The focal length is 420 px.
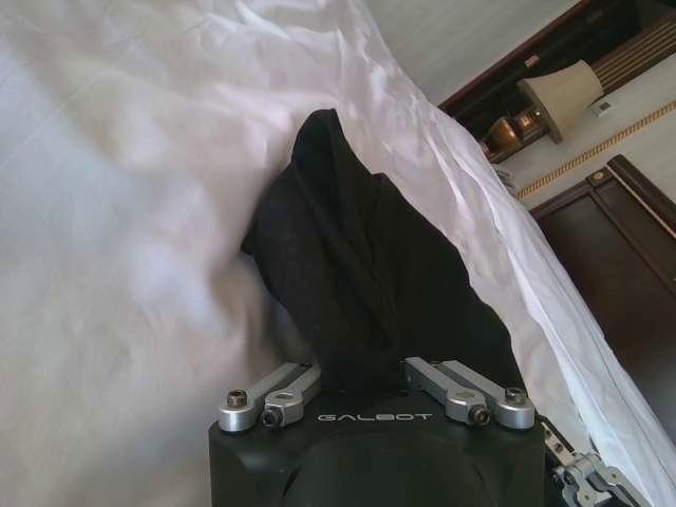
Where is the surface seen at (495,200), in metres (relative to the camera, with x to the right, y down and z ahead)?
(0.407, -0.152, 1.081)

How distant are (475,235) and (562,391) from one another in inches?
11.00

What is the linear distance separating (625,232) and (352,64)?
6.036ft

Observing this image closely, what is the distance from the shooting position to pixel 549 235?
2.139 meters

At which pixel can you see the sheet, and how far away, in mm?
(127, 210), 142 mm

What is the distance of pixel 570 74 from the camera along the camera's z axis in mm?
2235

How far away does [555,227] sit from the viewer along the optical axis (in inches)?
84.31

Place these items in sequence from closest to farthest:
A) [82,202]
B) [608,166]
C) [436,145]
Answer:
[82,202], [436,145], [608,166]

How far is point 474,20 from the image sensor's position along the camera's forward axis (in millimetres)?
3164

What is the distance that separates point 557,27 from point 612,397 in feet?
10.935

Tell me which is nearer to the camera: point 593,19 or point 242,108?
point 242,108

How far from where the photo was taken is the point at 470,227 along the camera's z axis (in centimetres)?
72.3

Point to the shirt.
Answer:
(358,263)

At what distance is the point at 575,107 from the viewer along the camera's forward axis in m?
2.236

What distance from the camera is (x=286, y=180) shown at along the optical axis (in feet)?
0.641

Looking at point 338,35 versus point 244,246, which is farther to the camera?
point 338,35

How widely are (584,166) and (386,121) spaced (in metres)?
2.131

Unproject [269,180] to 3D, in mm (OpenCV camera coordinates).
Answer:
(-35, -40, 210)

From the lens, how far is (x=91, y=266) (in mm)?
126
